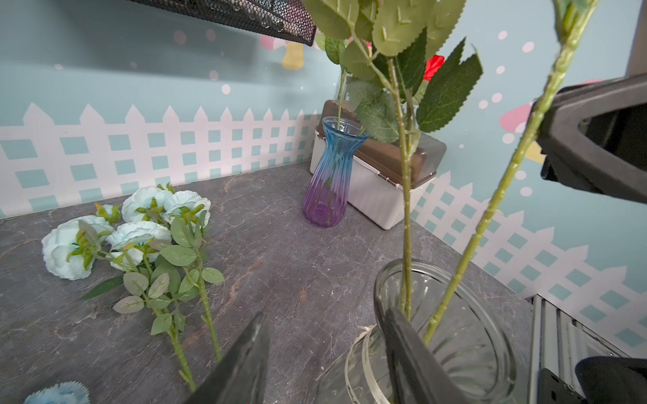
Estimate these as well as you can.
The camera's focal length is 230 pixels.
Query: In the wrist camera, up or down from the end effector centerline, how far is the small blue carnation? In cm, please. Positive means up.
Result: -18
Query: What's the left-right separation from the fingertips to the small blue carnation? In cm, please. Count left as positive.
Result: 26
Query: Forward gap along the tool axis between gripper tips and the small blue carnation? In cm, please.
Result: 6
